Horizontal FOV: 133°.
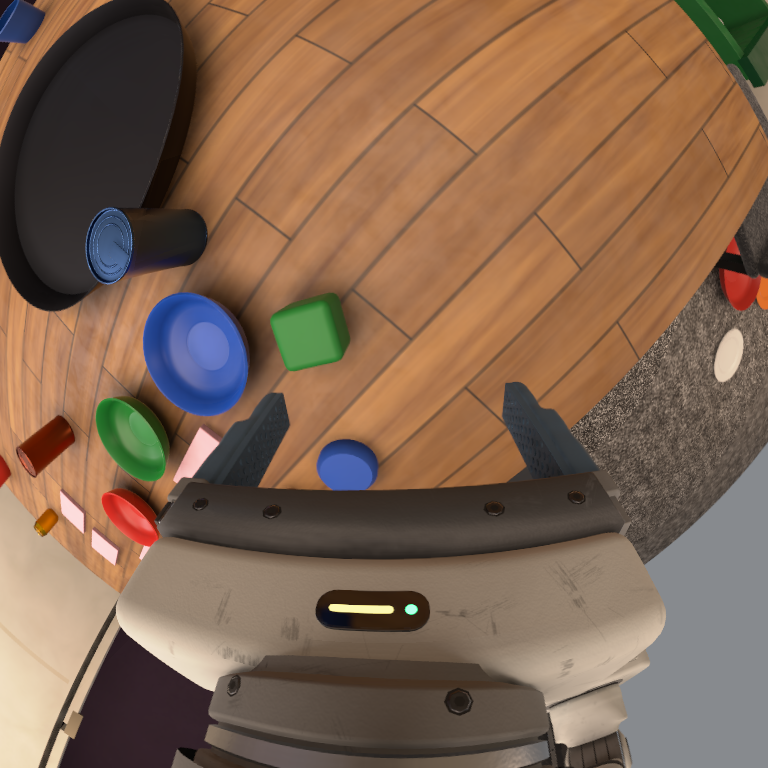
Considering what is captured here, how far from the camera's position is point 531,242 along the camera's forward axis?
287mm

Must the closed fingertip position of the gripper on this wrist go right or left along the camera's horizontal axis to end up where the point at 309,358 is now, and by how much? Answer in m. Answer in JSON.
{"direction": "left", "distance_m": 0.071}

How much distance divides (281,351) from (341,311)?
0.070m

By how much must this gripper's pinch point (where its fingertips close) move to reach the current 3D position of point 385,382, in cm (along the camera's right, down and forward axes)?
(-0.3, -1.2, 19.4)

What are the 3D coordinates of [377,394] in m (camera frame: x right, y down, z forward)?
(-0.007, 0.012, 0.363)

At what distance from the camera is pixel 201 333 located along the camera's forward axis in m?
0.334

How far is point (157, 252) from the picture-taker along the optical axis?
22.3 cm

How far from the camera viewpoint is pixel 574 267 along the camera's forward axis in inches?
11.52

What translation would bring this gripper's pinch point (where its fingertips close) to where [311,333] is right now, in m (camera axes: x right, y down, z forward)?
(-0.067, -0.054, 0.114)

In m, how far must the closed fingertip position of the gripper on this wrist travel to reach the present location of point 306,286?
0.206

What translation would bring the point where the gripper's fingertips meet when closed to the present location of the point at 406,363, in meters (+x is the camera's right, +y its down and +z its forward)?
(0.019, -0.032, 0.183)

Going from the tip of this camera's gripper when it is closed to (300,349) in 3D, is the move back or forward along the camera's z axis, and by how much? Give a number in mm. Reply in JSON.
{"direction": "forward", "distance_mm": 120}

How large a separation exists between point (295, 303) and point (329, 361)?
6.8 cm

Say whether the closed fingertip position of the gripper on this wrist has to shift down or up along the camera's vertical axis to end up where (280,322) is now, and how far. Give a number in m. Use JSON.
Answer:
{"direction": "up", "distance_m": 0.064}

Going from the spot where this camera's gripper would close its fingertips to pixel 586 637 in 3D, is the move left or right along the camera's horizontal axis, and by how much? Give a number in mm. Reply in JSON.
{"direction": "right", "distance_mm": 27}

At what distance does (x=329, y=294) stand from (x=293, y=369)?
0.255 feet

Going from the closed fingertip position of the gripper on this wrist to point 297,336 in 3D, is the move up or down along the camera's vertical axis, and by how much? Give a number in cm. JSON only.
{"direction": "up", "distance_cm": 5.2}

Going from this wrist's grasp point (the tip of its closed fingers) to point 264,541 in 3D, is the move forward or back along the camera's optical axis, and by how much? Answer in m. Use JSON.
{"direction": "back", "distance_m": 0.102}

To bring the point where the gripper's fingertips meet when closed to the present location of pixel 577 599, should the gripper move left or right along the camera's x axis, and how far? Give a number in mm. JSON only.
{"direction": "right", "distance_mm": 28}

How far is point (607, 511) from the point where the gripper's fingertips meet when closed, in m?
0.116
